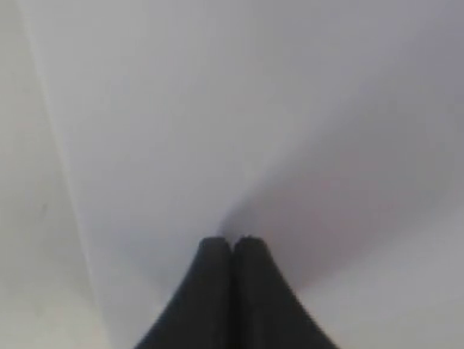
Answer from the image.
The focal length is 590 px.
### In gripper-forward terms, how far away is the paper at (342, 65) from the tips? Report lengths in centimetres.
2.0

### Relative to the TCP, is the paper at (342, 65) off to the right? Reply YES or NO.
YES

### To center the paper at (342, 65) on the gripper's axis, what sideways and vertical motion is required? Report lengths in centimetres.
2.4 to the right, then 4.0 up

